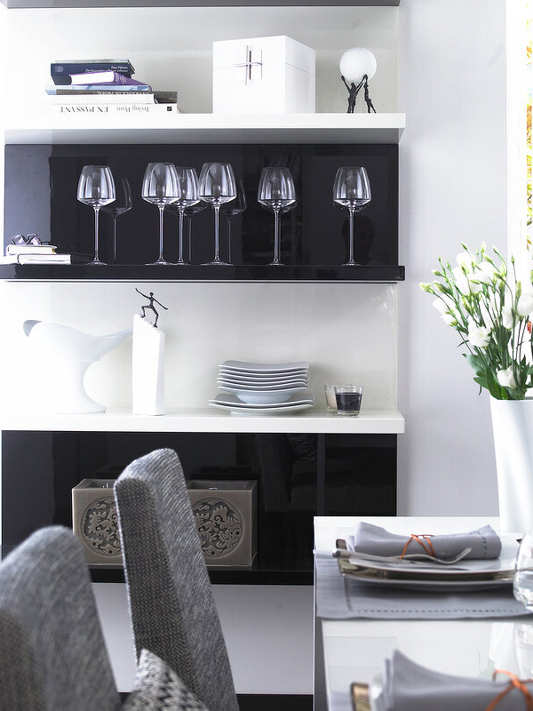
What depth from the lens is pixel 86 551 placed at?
2552 mm

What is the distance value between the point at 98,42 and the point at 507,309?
1.79m

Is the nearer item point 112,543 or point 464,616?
point 464,616

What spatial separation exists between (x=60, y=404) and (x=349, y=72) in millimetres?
1265

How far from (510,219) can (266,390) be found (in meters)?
0.96

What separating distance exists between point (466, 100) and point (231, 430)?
48.0 inches

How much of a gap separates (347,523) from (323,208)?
3.99 feet

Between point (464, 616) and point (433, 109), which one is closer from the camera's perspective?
point (464, 616)

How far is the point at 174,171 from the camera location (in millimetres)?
2542

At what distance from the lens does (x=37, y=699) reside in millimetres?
724

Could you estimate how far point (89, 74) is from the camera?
2.64 meters

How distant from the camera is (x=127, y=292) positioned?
2868 millimetres

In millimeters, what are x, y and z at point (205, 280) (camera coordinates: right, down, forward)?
(-168, -208, 2538)

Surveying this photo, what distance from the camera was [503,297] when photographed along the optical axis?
166 cm

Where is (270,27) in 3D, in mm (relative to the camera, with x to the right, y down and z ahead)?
(12, -1013, 2809)

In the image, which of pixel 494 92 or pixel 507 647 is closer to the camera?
pixel 507 647

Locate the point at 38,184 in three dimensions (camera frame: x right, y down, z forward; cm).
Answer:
(-70, -53, 284)

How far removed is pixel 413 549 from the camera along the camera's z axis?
4.77 feet

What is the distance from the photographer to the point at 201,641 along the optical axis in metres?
1.40

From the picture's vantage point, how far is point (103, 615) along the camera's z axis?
2903 mm

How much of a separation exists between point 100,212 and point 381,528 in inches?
62.1
